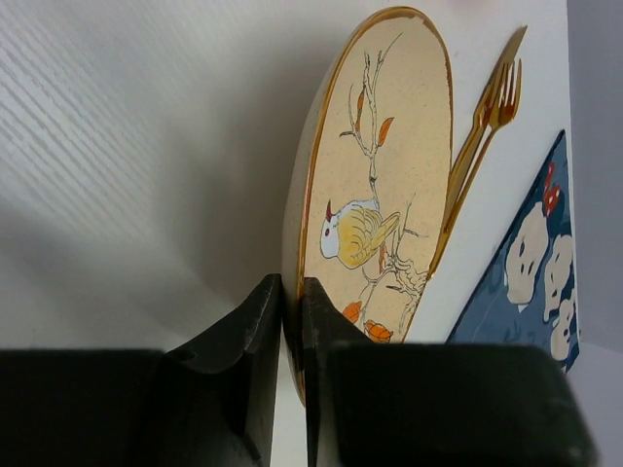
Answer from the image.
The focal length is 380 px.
- Report the depth value at the spot at (620, 312).
[A] 0.77m
[B] 0.42m
- [A]
- Compare the depth of the spot at (400, 154) and the spot at (590, 341). Which is farther?
[A] the spot at (590, 341)
[B] the spot at (400, 154)
- [A]
- Estimate the distance from the camera to the spot at (215, 295).
[A] 0.18m
[B] 0.09m
[C] 0.04m
[D] 0.36m
- [A]
- Work out whether the spot at (333, 240) or the spot at (502, 275) is the more distant one.
[A] the spot at (333, 240)
[B] the spot at (502, 275)
- [B]
- What's the range from the camera to the spot at (463, 220)?
[A] 0.34m
[B] 0.16m
- [A]
- What is the true 3D distance from the spot at (502, 275) to the spot at (620, 312)?
[A] 0.56m
[B] 1.08m
- [A]
- How far is the spot at (215, 295) to the spot at (463, 220)?
[A] 0.25m
[B] 0.45m
- [A]
